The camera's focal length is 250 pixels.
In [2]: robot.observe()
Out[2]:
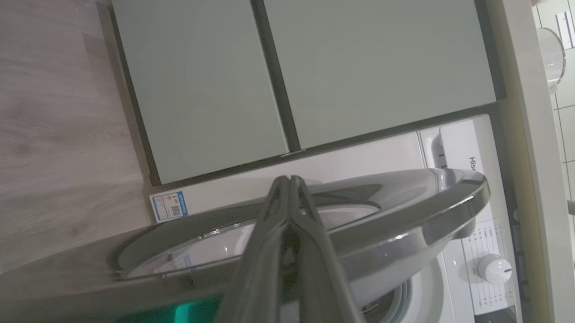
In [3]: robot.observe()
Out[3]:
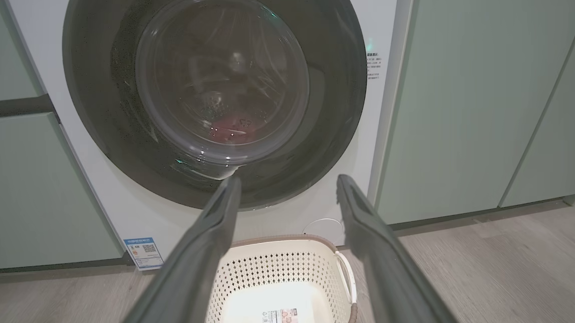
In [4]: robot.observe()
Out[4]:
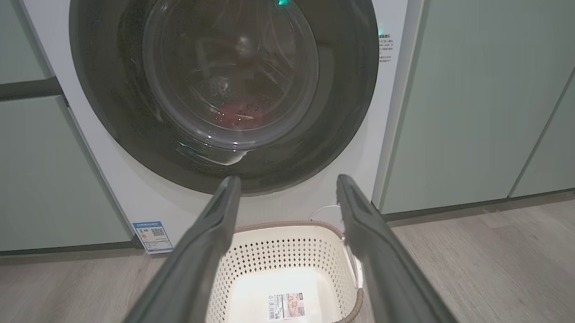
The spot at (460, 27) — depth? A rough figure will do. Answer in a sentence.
From where the picture was taken, the spot at (460, 27) is about 416 mm away.
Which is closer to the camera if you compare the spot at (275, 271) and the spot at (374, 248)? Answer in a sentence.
Of the two, the spot at (275, 271) and the spot at (374, 248), the one nearest the camera is the spot at (374, 248).
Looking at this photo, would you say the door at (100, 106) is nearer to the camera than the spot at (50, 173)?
Yep.
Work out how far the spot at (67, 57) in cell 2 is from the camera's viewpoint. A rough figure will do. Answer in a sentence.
The distance between the lens and the spot at (67, 57) in cell 2 is 610 mm.
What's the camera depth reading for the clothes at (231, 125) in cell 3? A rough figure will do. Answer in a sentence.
The depth of the clothes at (231, 125) in cell 3 is 495 mm.
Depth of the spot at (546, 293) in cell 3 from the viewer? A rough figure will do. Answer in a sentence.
Looking through the camera, the spot at (546, 293) in cell 3 is about 561 mm away.
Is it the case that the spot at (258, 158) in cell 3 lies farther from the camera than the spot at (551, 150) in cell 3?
Nope.
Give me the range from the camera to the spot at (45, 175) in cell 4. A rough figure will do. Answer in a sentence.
In camera coordinates, the spot at (45, 175) in cell 4 has a depth of 506 mm.
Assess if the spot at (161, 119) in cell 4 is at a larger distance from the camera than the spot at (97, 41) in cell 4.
Yep.
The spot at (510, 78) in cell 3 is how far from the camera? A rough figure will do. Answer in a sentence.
Measured from the camera, the spot at (510, 78) in cell 3 is 496 mm away.
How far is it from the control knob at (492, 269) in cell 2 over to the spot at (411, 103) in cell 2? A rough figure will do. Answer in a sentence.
The straight-line distance between the control knob at (492, 269) in cell 2 and the spot at (411, 103) in cell 2 is 355 mm.
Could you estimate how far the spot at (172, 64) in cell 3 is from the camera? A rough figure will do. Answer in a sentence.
The camera is separated from the spot at (172, 64) in cell 3 by 419 mm.
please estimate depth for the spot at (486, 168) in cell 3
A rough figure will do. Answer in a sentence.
The distance from the camera to the spot at (486, 168) in cell 3 is 626 mm.
